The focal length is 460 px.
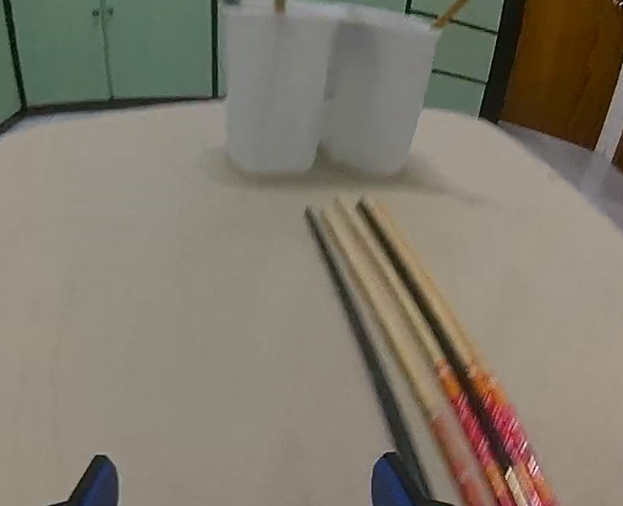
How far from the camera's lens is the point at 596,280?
0.282 metres

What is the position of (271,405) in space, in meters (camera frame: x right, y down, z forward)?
(-0.015, 0.059, 0.171)

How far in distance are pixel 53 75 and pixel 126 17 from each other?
0.448 m

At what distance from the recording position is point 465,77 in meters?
1.705

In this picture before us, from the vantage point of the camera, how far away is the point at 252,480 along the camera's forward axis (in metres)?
0.144

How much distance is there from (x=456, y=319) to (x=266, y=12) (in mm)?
209

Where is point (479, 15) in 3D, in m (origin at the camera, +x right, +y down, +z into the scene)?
(0.680, -0.955, 1.540)

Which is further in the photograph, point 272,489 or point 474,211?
point 474,211

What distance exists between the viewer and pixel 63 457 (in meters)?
0.137

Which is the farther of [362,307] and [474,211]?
[474,211]

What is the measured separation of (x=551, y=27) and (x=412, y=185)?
2355mm

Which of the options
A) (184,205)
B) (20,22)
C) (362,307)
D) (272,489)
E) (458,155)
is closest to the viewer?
(272,489)

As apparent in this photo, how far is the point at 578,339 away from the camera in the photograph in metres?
0.230

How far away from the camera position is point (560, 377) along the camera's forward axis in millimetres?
204

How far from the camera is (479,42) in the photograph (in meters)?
1.608

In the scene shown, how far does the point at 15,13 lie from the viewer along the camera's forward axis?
149.2 cm

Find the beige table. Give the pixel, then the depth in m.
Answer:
[132, 356], 0.181 m

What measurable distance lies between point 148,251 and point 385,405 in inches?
5.89
